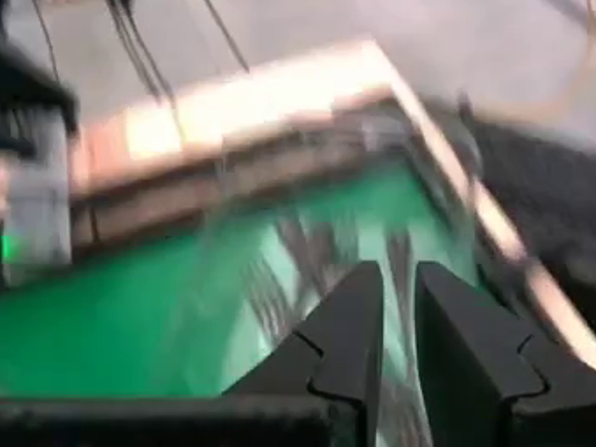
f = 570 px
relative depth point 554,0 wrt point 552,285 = 70.9 inches
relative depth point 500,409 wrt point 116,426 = 1.1 inches
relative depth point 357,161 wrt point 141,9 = -75.0 inches
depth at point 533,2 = 87.0 inches
